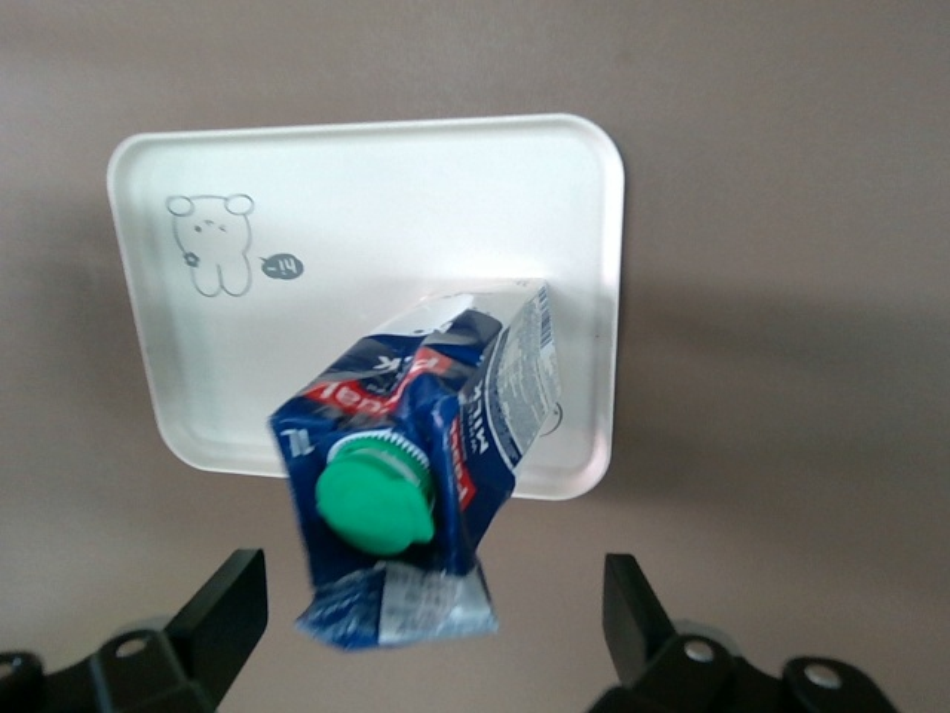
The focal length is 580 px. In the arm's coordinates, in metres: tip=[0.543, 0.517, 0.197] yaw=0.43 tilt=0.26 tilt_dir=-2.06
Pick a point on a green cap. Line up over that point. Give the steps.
Green cap: pixel (374, 486)
Where the gripper would land: (441, 568)
Offset right in the picture ~ -0.013 m
Offset up in the picture ~ 0.031 m
Picture right, in the arm's axes = (cos(yaw), sin(yaw)) = (cos(0.43), sin(0.43)) = (0.909, 0.417)
Picture up, in the arm's axes = (-sin(yaw), cos(yaw)) = (-0.417, 0.909)
Move = offset right * picture right + offset up * picture up = -0.013 * (0.909, 0.417) + 0.031 * (-0.417, 0.909) = (-0.025, 0.023) m
Goal = tip + move = (0.543, 0.517) + (-0.025, 0.023) = (0.518, 0.540) m
Length of the move = sqrt((-0.025)**2 + 0.023**2) = 0.034 m
Already lined up (within 0.02 m)? 0.034 >= 0.02, so no
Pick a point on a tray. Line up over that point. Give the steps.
Tray: pixel (272, 244)
Where the gripper would land: (441, 568)
Offset right in the picture ~ -0.156 m
Offset up in the picture ~ 0.076 m
Picture right, in the arm's axes = (cos(yaw), sin(yaw)) = (cos(0.43), sin(0.43)) = (0.909, 0.417)
Picture up, in the arm's axes = (-sin(yaw), cos(yaw)) = (-0.417, 0.909)
Move = offset right * picture right + offset up * picture up = -0.156 * (0.909, 0.417) + 0.076 * (-0.417, 0.909) = (-0.173, 0.004) m
Goal = tip + move = (0.543, 0.517) + (-0.173, 0.004) = (0.370, 0.521) m
Length of the move = sqrt((-0.173)**2 + 0.004**2) = 0.173 m
Already lined up (within 0.02 m)? 0.173 >= 0.02, so no
